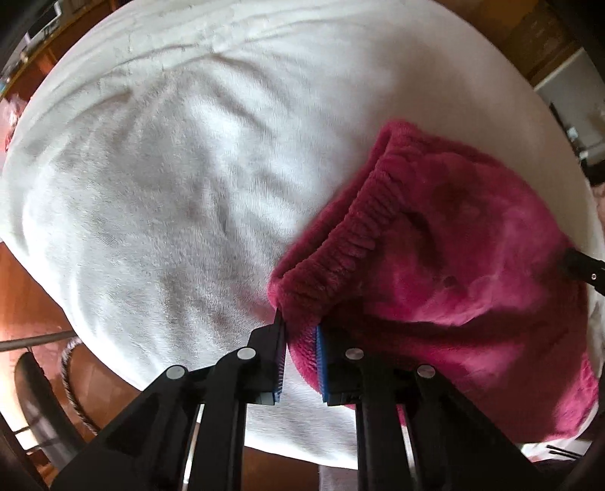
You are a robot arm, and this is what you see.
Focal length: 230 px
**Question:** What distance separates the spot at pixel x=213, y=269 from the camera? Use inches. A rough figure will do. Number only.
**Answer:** 5

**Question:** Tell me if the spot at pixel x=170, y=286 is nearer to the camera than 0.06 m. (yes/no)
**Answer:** No

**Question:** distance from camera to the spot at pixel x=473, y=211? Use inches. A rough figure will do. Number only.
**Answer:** 4

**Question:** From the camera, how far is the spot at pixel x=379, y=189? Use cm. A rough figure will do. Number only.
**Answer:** 11

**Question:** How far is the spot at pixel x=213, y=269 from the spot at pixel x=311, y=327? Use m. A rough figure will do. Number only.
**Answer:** 0.08

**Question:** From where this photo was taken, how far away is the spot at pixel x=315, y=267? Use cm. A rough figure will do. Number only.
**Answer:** 10

